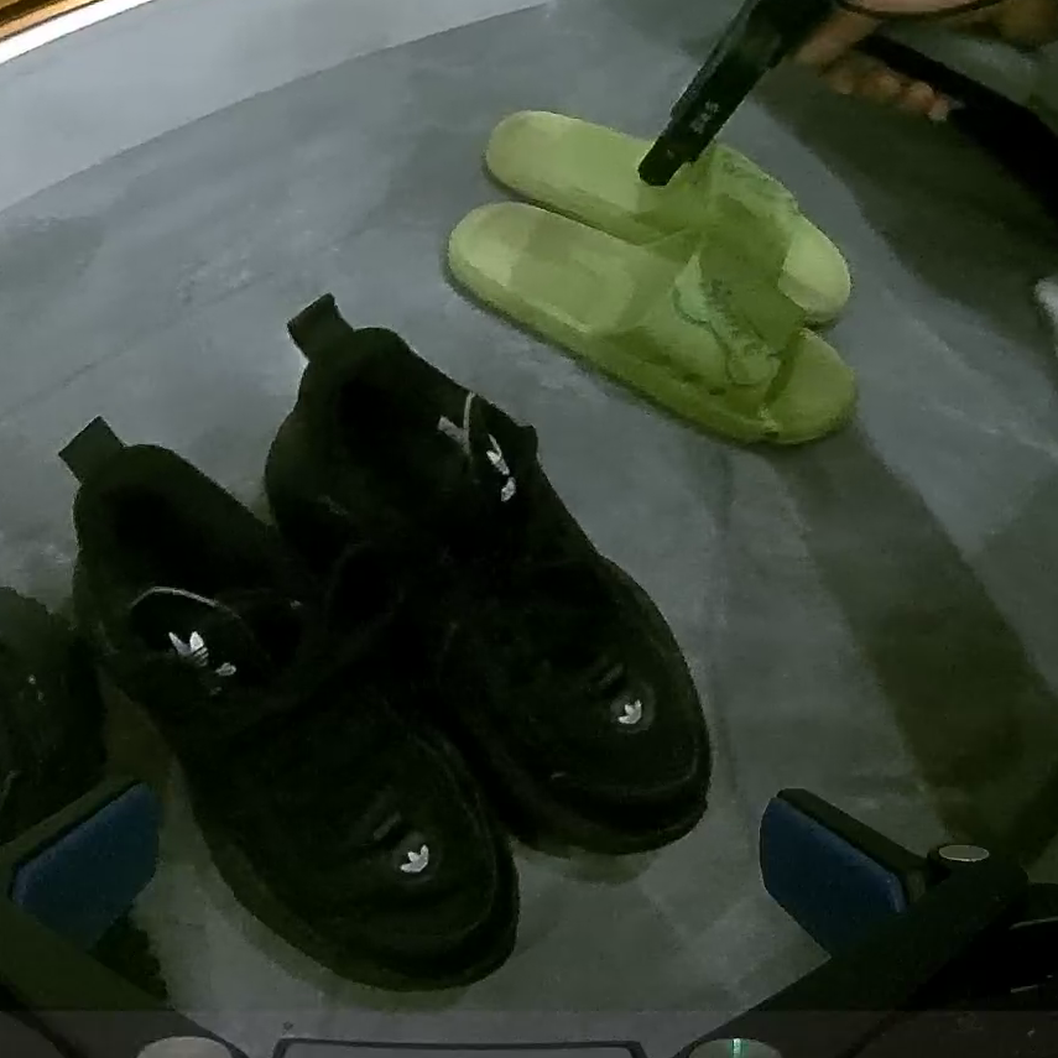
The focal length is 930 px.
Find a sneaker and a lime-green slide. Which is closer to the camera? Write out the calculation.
Sneaker: pixel (550, 663), depth: about 34.7 cm
Lime-green slide: pixel (577, 166), depth: about 50.1 cm
Comparison: 34.7 < 50.1
Closer: sneaker
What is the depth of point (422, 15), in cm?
57.4
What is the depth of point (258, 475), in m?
0.447
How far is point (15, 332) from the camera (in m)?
0.467
